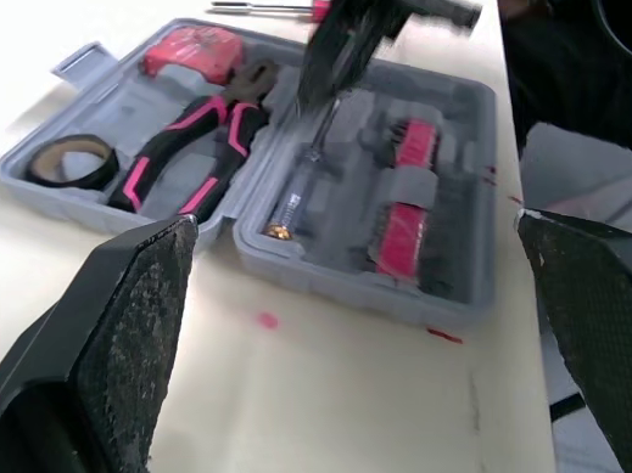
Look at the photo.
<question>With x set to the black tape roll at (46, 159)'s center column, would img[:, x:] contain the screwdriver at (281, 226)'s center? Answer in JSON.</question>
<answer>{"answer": "yes"}</answer>
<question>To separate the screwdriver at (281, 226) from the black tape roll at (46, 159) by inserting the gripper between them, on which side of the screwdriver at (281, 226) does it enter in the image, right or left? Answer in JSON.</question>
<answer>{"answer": "left"}</answer>
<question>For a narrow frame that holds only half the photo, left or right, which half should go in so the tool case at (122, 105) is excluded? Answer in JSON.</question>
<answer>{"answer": "right"}</answer>
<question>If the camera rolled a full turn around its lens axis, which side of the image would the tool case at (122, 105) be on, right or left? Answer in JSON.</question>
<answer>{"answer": "left"}</answer>
